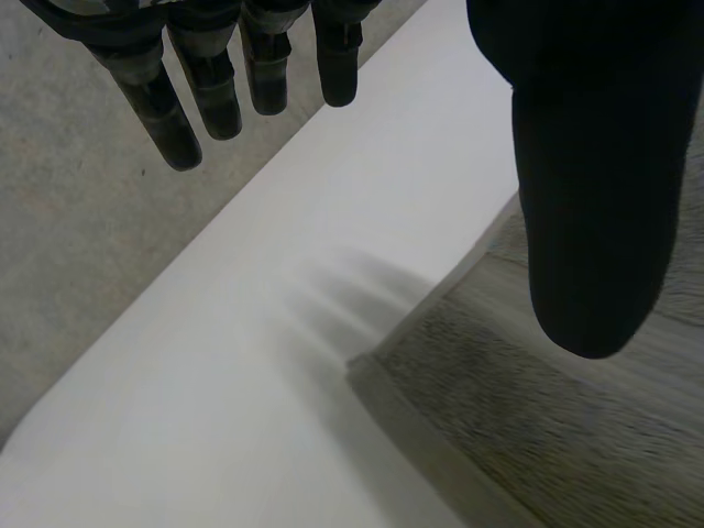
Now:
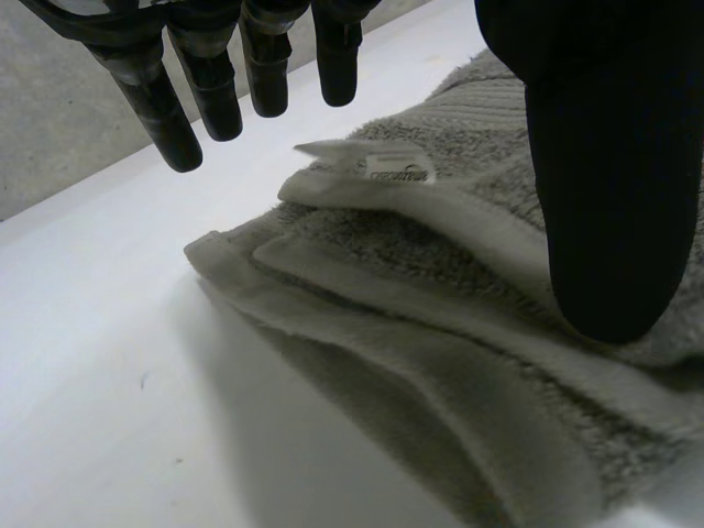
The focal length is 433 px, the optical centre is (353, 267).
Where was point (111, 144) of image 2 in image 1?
[266, 139]
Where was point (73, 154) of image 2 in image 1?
[236, 157]
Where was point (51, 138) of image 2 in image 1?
[216, 146]
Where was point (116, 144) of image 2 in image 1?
[269, 138]
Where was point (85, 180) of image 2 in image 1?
[255, 180]
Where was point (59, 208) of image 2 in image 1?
[254, 212]
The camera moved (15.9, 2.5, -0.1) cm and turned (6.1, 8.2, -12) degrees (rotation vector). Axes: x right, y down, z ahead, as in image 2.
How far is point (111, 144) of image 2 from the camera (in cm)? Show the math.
In image 1: (266, 139)
Lens distortion: small
Without the rotation = (266, 139) rotated by (-6.1, -8.2, 12) degrees = (227, 162)
Shift in x = 227 - 111 = 116 px
Pixels from centre = 227 - 353 = -126 px
Depth = (focal length * move right - pixels from centre * move ahead) / shift = (433 * 15.9 - (-126) * (-0.1)) / 116 = (6884.7 - 12.6) / 116 = 6872.1 / 116 = 59.2 cm
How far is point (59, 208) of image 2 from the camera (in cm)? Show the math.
In image 1: (254, 212)
Lens distortion: small
Without the rotation = (254, 212) rotated by (-6.1, -8.2, 12) degrees = (197, 230)
Shift in x = 197 - 59 = 138 px
Pixels from centre = 197 - 353 = -156 px
Depth = (focal length * move right - pixels from centre * move ahead) / shift = (433 * 15.9 - (-156) * (-0.1)) / 138 = (6884.7 - 15.6) / 138 = 6869.1 / 138 = 49.8 cm
